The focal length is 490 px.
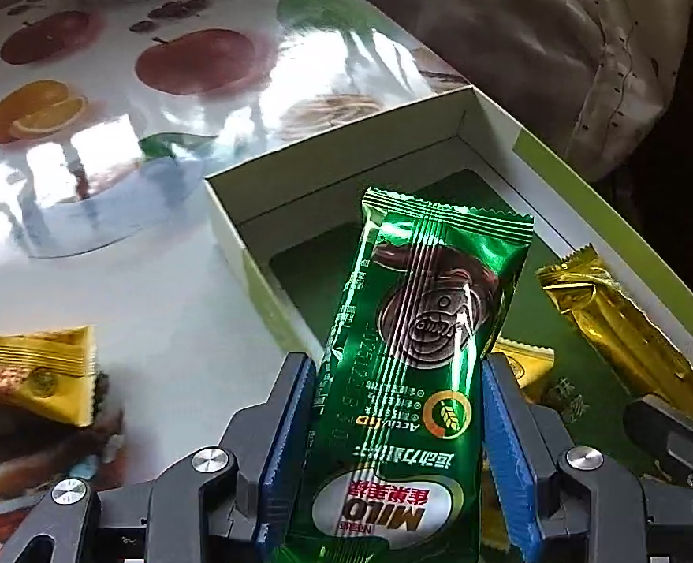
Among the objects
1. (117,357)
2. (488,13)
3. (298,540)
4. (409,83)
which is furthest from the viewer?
(488,13)

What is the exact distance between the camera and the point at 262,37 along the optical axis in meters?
0.307

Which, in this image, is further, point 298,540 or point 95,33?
point 95,33

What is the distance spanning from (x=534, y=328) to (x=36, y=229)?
0.238 m

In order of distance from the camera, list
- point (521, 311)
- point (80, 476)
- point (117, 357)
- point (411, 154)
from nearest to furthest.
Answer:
point (80, 476) → point (117, 357) → point (521, 311) → point (411, 154)

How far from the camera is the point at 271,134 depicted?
0.251 m

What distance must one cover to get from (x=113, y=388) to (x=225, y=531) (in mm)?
121

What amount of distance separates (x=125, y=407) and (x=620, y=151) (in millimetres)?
567

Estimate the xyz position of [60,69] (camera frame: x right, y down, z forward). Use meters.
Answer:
(-0.207, -0.143, 0.276)

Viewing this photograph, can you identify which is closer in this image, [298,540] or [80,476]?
[298,540]

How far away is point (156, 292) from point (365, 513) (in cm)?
13.5

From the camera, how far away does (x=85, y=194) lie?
0.218 meters

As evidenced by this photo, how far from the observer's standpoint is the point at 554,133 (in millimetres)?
516

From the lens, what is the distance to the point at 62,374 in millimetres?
157

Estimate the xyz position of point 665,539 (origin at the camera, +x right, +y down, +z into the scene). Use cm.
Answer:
(5.3, 4.6, 6.1)

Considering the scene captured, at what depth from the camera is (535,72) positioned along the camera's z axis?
0.497 meters

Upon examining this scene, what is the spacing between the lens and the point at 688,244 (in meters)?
0.739

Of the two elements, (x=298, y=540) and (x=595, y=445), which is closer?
(x=298, y=540)

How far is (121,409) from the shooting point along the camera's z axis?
16.6 centimetres

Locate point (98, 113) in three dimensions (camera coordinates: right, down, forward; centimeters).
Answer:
(-15.2, -9.7, 25.2)

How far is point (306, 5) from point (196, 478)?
0.361m

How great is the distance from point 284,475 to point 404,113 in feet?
0.587

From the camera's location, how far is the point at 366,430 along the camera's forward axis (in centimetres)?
11.0
